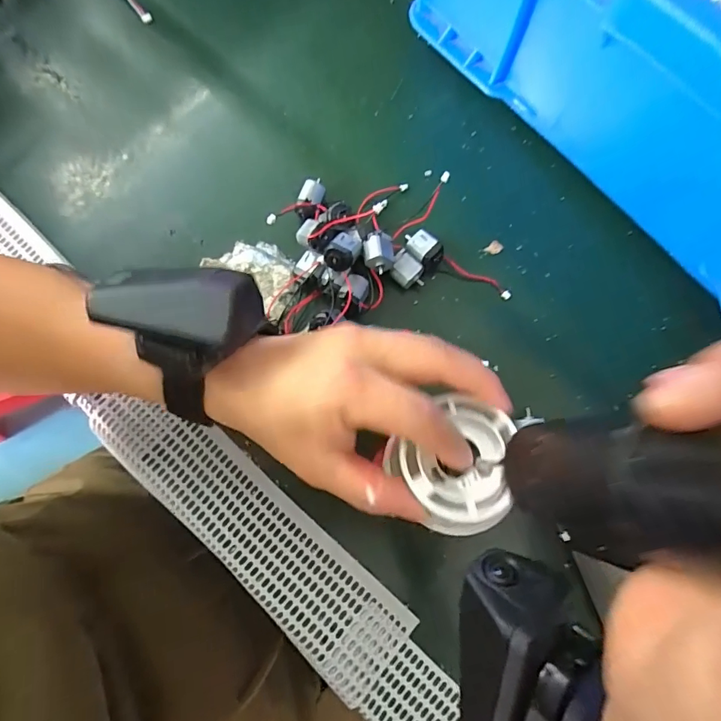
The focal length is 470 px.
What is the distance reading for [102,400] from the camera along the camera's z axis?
11.79 inches

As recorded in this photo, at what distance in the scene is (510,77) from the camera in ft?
1.03

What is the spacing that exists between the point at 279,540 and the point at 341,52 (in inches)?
15.10

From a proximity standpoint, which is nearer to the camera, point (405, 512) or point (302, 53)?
point (405, 512)

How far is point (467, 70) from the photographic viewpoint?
32.5 centimetres

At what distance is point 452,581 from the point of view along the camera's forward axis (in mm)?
278

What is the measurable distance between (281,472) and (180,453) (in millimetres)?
64

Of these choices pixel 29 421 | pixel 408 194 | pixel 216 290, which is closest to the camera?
pixel 216 290

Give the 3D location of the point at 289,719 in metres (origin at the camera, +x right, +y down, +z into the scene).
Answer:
(-0.056, 0.284, 0.391)

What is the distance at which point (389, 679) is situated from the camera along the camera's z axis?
26.9cm

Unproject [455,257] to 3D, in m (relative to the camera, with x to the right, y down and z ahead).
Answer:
(0.066, -0.072, 0.323)

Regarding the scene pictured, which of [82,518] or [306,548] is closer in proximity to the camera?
[306,548]

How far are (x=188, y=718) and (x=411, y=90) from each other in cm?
46.2

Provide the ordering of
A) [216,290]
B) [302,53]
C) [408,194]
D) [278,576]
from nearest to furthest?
[216,290] < [278,576] < [408,194] < [302,53]

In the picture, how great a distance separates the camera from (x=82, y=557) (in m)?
0.33

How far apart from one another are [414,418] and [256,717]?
11.85 inches

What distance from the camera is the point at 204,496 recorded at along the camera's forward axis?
11.42 inches

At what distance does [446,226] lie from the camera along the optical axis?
32.5cm

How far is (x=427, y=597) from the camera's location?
10.99 inches

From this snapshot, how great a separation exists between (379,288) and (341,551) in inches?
6.42

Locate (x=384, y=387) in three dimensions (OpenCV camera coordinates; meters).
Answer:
(0.010, 0.011, 0.192)

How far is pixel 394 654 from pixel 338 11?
1.560 ft

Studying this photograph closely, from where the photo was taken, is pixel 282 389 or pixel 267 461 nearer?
pixel 282 389
